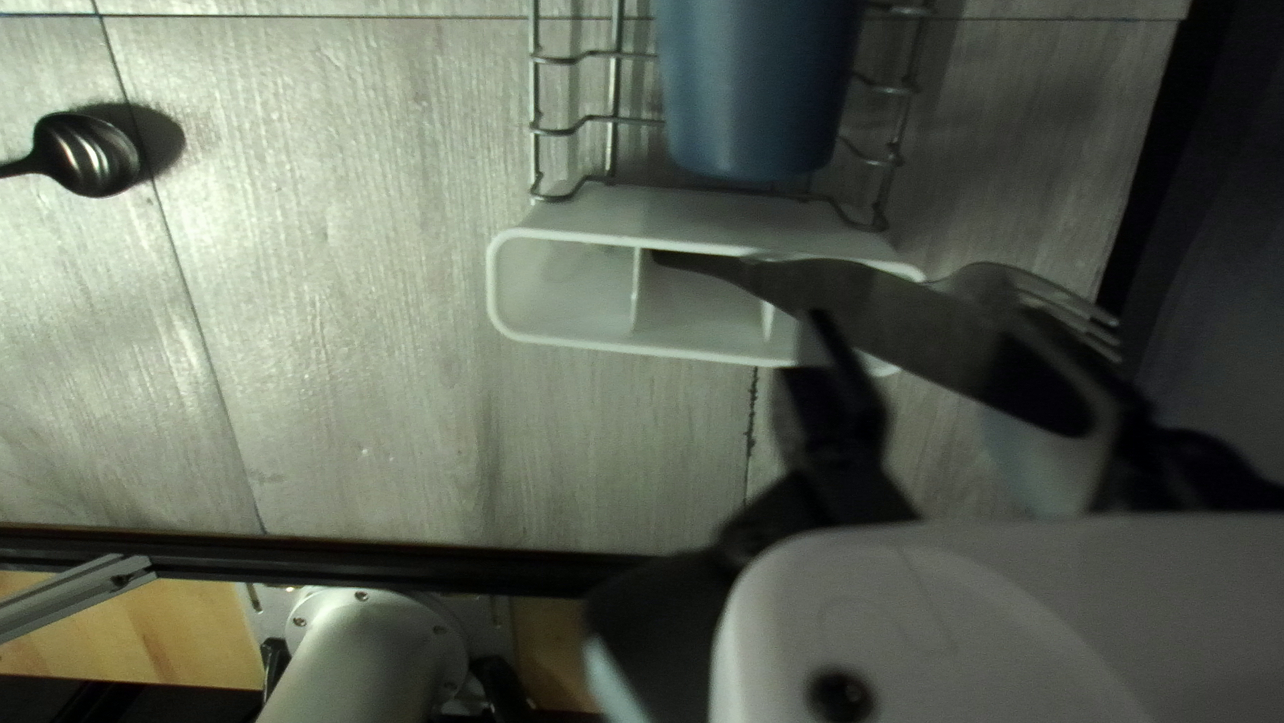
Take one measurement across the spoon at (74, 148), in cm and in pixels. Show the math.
Actual size ≈ 3.7 cm
Endpoints: (66, 187), (82, 114)
Size in the image = √((82 - 66)² + (187 - 114)²) = 75 px
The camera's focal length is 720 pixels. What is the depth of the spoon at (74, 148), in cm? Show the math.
Depth = focal length × actual size / size in the image = 720 × 3.7 / 75 = 35.5 cm
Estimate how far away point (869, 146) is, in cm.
32.6
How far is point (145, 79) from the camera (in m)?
0.34
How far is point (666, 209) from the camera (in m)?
0.29
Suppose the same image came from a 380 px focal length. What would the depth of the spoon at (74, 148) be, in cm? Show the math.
Depth = focal length × actual size / size in the image = 380 × 3.7 / 75 = 18.7 cm
